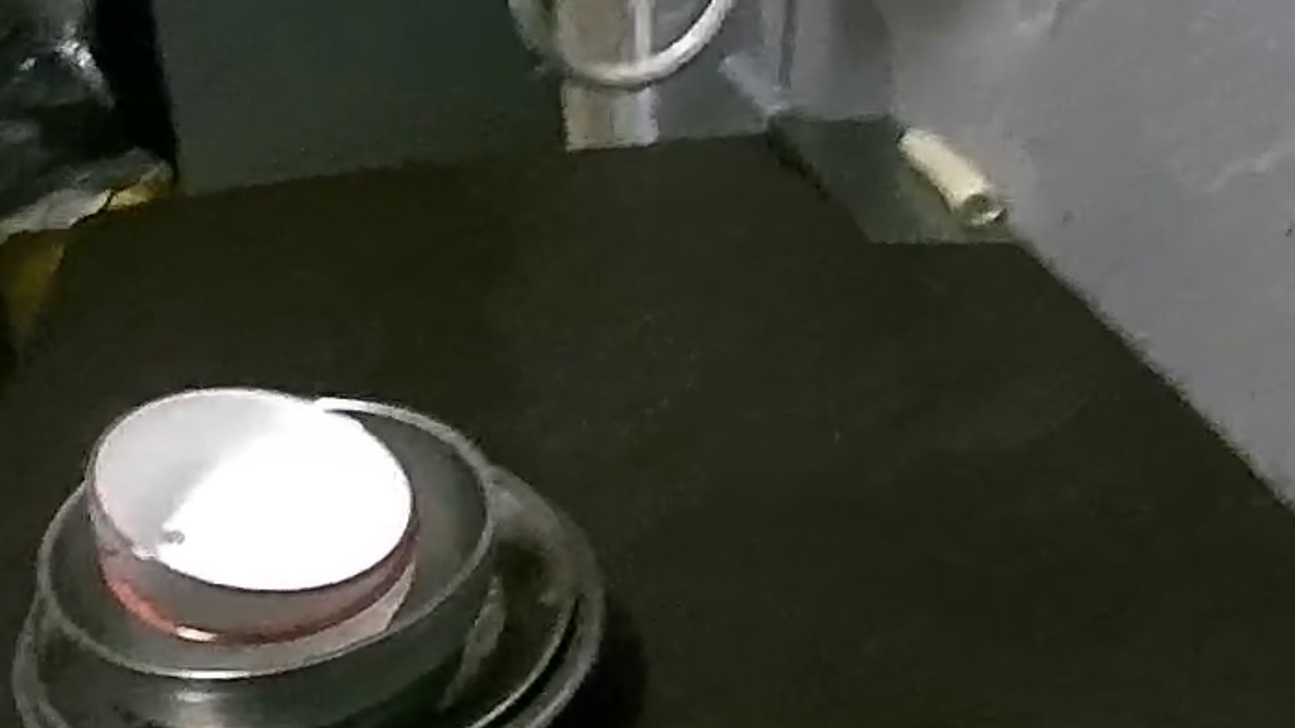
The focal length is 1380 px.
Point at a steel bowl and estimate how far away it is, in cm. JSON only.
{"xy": [313, 690], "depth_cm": 33.6}
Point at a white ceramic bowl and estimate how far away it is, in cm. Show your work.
Location: (250, 514)
Endpoints: (91, 514), (414, 514)
Apparent size = 414 - 91 = 323 px
Physical size ~ 8.6 cm
Depth = focal length * physical size / apparent size = 1380 * 8.6 / 323 = 36.7 cm
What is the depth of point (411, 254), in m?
0.667
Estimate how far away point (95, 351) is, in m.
0.606
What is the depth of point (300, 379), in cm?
56.5
